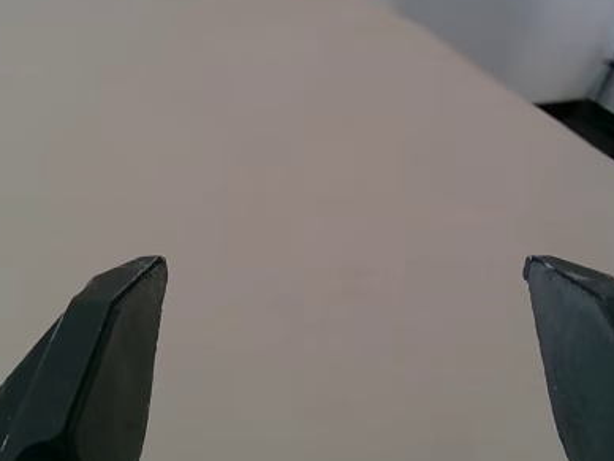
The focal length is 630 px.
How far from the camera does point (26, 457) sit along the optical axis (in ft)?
0.239

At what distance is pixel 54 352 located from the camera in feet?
0.284

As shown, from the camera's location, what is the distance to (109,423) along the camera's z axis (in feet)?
0.294

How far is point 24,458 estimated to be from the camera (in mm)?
73

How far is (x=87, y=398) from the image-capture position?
0.268 feet

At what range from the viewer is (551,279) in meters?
0.113

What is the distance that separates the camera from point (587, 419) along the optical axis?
95mm

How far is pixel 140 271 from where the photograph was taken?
0.364ft

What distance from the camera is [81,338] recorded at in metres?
0.089
